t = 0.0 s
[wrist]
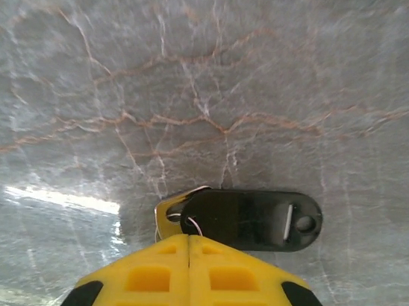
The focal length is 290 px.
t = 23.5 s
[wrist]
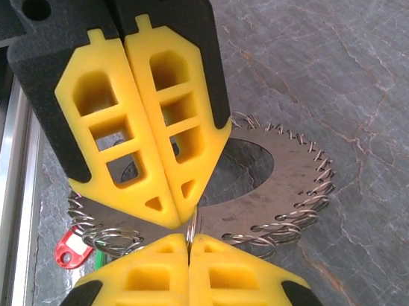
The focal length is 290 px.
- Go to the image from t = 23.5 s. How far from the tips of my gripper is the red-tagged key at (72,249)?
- 12 cm
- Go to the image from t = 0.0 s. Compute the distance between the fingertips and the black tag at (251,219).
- 2 cm
